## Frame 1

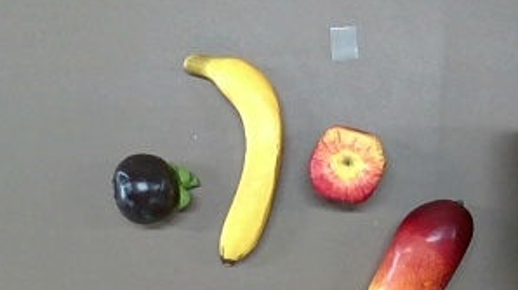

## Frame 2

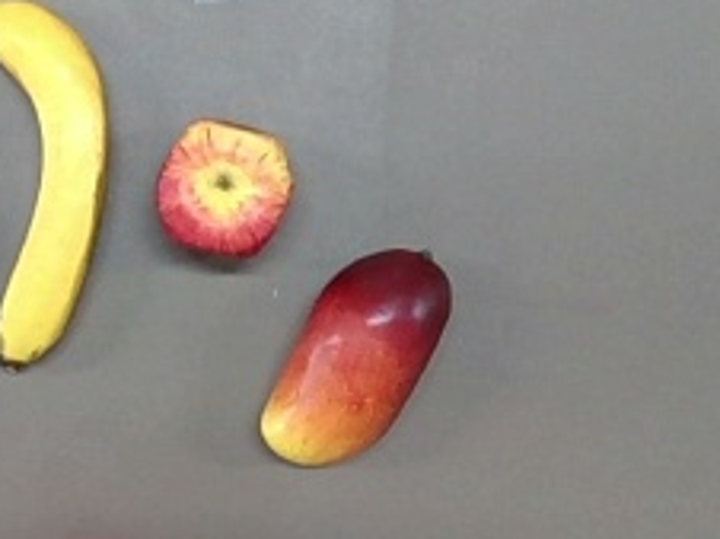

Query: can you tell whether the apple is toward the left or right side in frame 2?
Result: left
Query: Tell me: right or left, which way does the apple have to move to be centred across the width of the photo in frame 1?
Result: left
